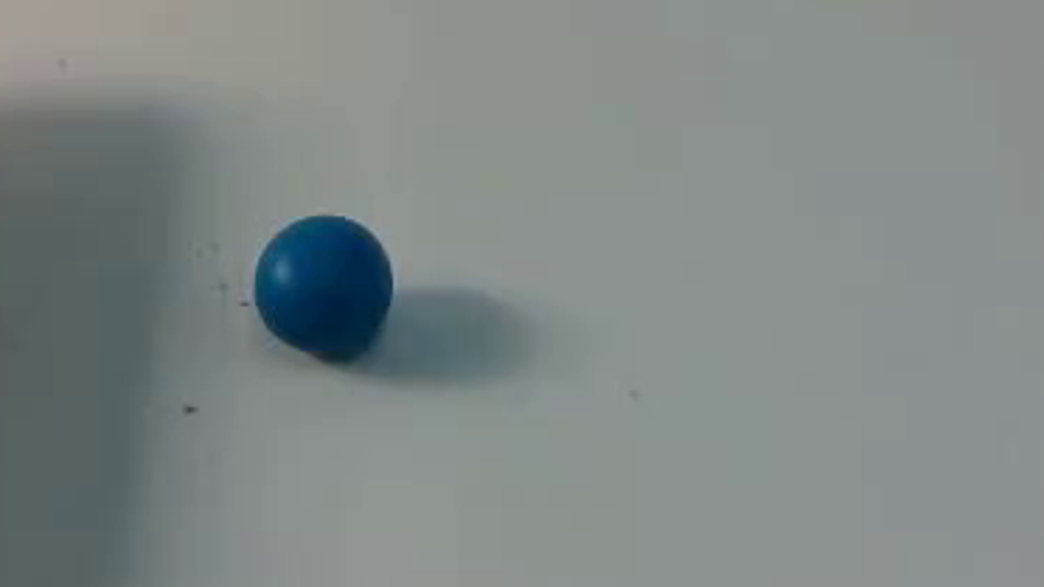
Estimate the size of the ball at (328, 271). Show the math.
Real size ≈ 4.2 cm
Edges: (302, 350), (346, 217)
Apparent size = √((346 - 302)² + (350 - 217)²) = 140 px
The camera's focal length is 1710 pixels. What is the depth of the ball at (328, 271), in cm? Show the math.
Depth = focal length · real size / apparent size = 1710 · 4.2 / 140 = 51.3 cm
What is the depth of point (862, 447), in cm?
49.1
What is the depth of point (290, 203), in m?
0.58
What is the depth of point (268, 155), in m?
0.59
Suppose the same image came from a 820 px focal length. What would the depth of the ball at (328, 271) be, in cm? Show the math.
Depth = focal length · real size / apparent size = 820 · 4.2 / 140 = 24.6 cm
